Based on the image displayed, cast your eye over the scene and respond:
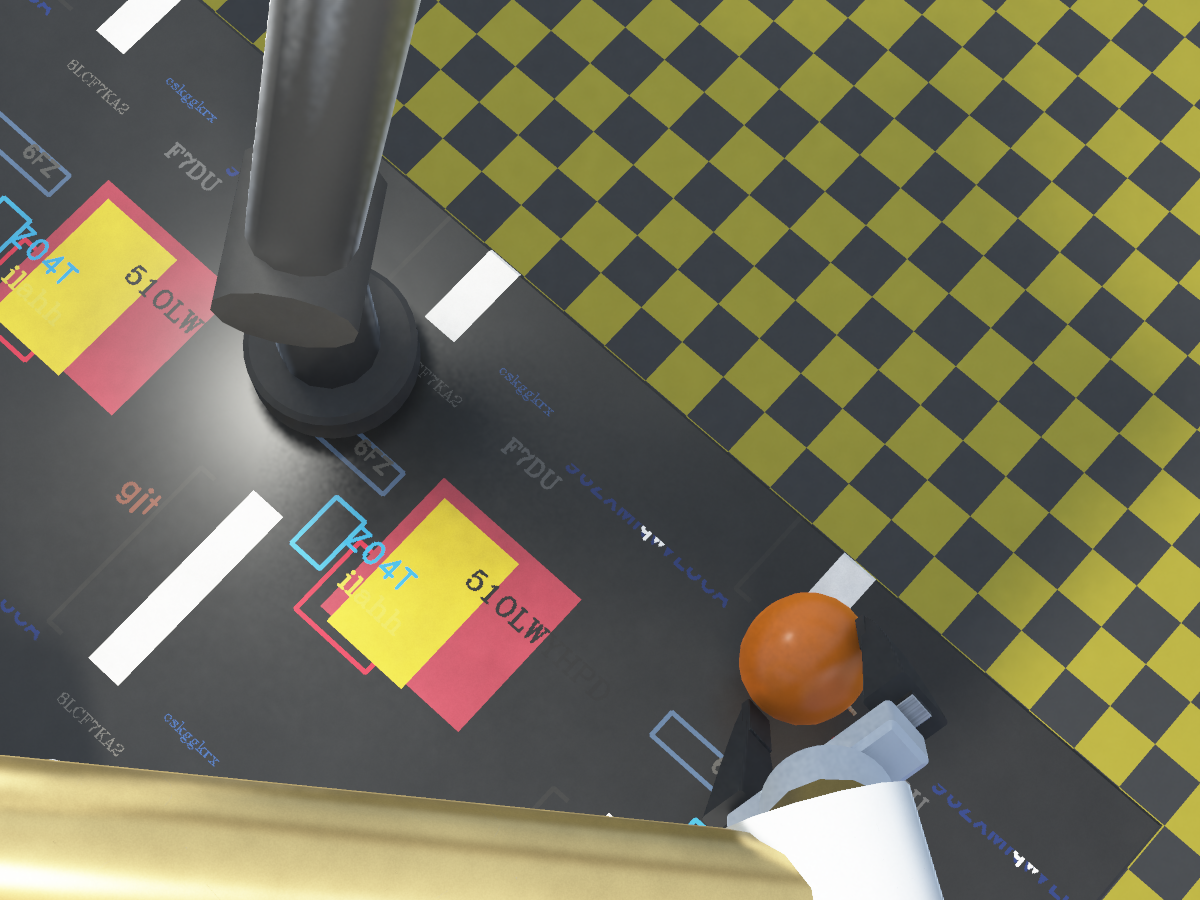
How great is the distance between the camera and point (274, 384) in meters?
1.470

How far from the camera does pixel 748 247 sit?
239.9 cm

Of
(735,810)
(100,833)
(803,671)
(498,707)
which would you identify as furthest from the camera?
(498,707)

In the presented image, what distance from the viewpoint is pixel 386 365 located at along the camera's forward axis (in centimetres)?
147.4

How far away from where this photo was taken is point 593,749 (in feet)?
4.730

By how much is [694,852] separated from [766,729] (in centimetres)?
30.5

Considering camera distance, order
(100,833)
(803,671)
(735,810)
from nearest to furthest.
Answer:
(100,833) → (735,810) → (803,671)

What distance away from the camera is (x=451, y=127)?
243.5 centimetres

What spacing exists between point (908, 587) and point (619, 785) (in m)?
0.912

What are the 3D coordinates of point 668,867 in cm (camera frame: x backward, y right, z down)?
(-105.0, 3.0, 18.3)

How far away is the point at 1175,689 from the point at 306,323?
122.7 centimetres

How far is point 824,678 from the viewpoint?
4.386 feet

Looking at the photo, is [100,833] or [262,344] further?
[262,344]

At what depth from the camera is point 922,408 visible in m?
2.351

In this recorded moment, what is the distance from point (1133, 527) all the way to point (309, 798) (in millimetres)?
1453

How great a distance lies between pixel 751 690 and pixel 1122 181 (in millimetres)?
1218

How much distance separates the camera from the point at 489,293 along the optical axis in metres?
1.525

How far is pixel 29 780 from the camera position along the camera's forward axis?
3.179 feet

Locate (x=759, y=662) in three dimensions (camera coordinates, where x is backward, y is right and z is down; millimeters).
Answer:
(-1348, 90, 120)

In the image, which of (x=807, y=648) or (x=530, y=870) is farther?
(x=807, y=648)

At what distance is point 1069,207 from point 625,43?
0.482 m

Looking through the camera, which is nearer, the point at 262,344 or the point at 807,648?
the point at 807,648

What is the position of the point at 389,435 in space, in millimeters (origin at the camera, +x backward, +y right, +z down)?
(-1498, -132, -9)
